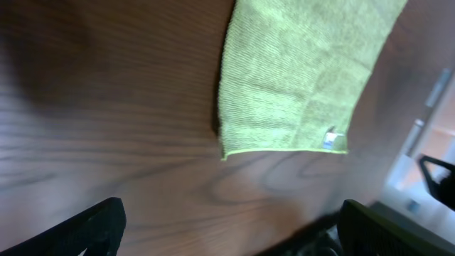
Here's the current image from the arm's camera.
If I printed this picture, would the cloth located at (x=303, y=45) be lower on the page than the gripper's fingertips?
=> No.
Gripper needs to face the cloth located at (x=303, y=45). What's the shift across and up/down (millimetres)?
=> Right: 79 millimeters, then up: 44 millimeters.
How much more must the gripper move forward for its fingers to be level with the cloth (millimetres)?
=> 186 millimeters.
